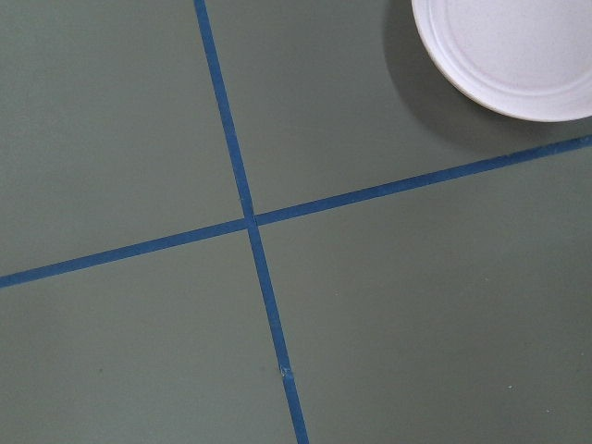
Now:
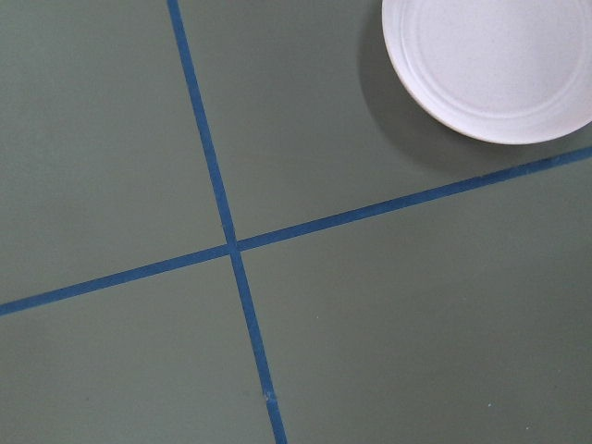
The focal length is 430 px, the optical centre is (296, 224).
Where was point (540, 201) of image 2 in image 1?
[567, 182]
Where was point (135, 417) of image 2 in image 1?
[148, 391]
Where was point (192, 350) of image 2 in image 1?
[207, 324]
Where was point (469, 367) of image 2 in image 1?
[489, 349]
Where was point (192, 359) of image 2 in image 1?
[207, 334]
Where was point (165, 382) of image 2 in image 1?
[179, 356]
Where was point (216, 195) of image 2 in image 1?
[235, 168]
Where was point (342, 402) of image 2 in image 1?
[359, 381]
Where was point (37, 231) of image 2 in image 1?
[51, 200]
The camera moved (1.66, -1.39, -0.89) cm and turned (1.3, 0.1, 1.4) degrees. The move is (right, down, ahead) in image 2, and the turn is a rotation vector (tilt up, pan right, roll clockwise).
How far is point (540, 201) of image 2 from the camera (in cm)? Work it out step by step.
In image 1: (567, 182)
Lens distortion: small
Corrected for the turn = (567, 182) rotated by (-1.3, -0.1, -1.4) degrees = (564, 185)
Shift in x = 564 - 540 = 24 px
Pixels from centre = 564 - 296 = 268 px
Depth = (focal length * move right - pixels from centre * move ahead) / shift = (430 * 1.66 - 268 * (-0.89)) / 24 = (713.8 - (-238.52)) / 24 = 952.32 / 24 = 39.7 cm
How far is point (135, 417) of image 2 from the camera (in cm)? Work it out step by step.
In image 1: (148, 391)
Lens distortion: small
Corrected for the turn = (148, 391) rotated by (-1.3, -0.1, -1.4) degrees = (150, 406)
Shift in x = 150 - 135 = 15 px
Pixels from centre = 150 - 296 = -146 px
Depth = (focal length * move right - pixels from centre * move ahead) / shift = (430 * 1.66 - (-146) * (-0.89)) / 15 = (713.8 - 129.94) / 15 = 583.86 / 15 = 38.9 cm
